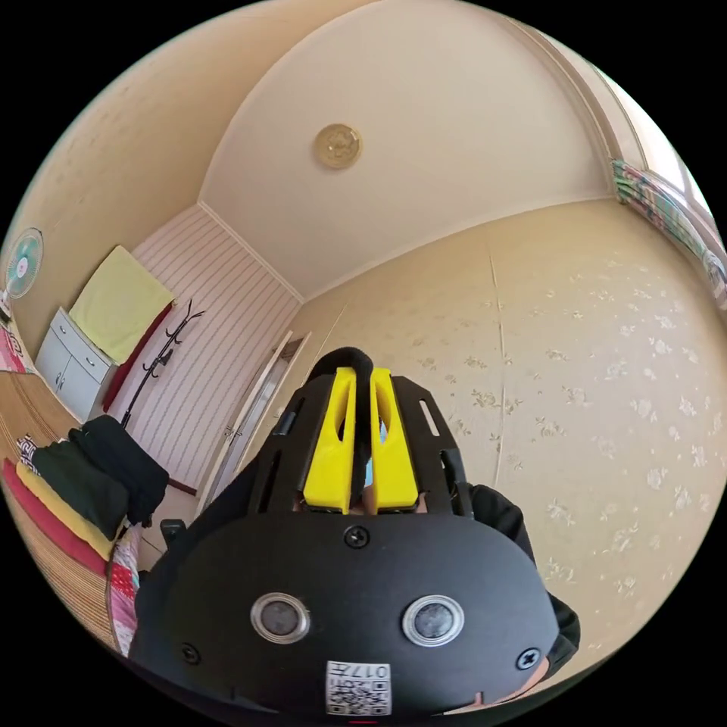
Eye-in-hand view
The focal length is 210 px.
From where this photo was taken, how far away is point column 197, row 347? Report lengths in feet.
6.0 feet
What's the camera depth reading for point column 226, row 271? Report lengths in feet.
6.8 feet
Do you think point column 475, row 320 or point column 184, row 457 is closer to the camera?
point column 475, row 320
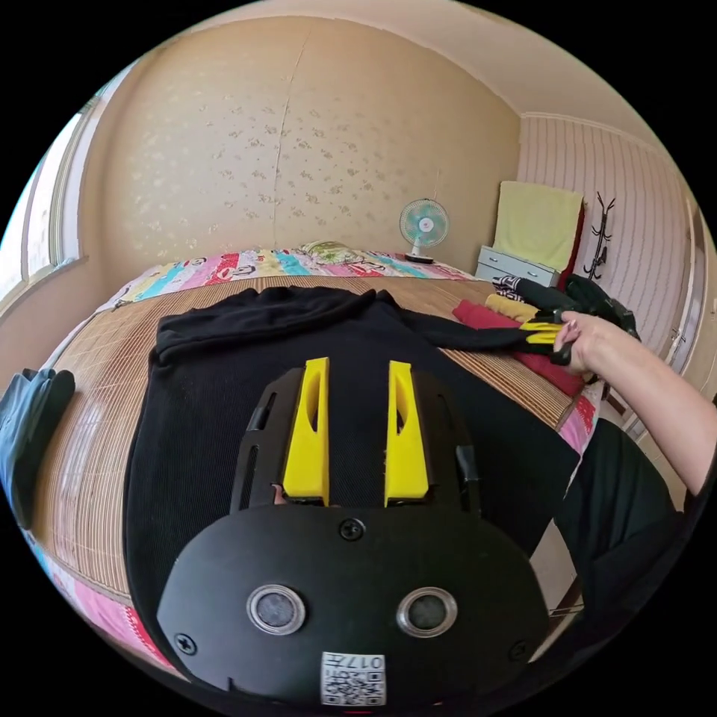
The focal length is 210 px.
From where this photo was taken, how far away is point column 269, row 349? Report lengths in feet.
1.0 feet
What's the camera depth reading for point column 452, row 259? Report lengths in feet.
5.9 feet
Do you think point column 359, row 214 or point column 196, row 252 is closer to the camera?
point column 196, row 252
